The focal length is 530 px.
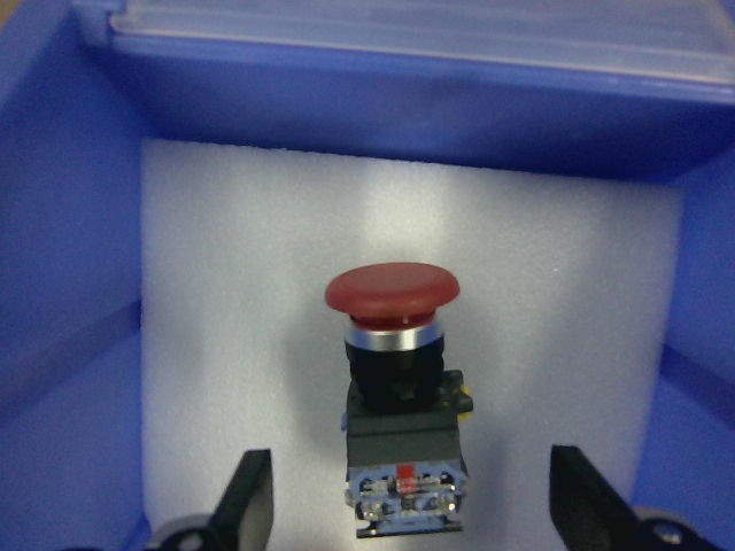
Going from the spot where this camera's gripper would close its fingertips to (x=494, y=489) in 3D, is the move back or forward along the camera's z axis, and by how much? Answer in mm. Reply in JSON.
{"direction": "forward", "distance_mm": 29}

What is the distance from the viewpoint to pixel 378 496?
156 mm

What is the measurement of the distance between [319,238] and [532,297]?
73 mm

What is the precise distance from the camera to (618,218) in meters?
0.171

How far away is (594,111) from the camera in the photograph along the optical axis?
0.456ft

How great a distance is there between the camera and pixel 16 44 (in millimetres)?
117

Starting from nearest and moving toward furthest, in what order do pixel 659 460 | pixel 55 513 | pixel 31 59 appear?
pixel 31 59, pixel 55 513, pixel 659 460

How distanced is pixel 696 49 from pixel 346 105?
0.291ft

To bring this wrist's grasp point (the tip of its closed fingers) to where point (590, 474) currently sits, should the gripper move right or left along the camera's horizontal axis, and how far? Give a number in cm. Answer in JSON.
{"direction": "right", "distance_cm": 4.2}

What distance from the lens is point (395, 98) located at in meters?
0.140

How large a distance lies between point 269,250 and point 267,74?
0.060 meters

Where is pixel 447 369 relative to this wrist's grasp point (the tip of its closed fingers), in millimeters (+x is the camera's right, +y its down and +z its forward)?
(15, -26, 22)

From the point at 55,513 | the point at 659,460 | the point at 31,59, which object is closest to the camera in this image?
the point at 31,59

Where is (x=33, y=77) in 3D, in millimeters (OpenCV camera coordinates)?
(-72, -43, 114)

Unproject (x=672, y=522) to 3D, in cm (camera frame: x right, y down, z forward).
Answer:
(6.0, 4.9, 10.6)

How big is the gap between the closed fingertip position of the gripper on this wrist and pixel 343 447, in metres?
0.035

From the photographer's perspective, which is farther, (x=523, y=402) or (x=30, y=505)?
(x=523, y=402)

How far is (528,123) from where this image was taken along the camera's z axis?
147 millimetres

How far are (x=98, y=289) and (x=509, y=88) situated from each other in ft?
0.402

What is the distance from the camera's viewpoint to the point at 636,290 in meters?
0.175

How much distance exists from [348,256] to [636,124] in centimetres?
9.2

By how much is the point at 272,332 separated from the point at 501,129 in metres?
0.097

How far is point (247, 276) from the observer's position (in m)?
0.177

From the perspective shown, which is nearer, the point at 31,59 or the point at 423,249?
the point at 31,59

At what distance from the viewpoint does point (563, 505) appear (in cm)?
13.9

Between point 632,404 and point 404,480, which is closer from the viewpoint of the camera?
point 404,480

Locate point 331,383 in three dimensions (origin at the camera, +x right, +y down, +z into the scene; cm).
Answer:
(-1.3, 3.7, 18.4)
